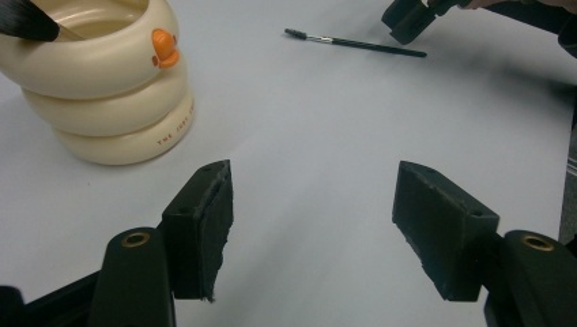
* **the cream holder at (109, 82)-point (353, 176) closer to camera:** the cream holder at (109, 82)
* **depth reading for point (147, 52):** 167 millimeters
* **point (453, 45)/point (146, 258) closer to camera:** point (146, 258)
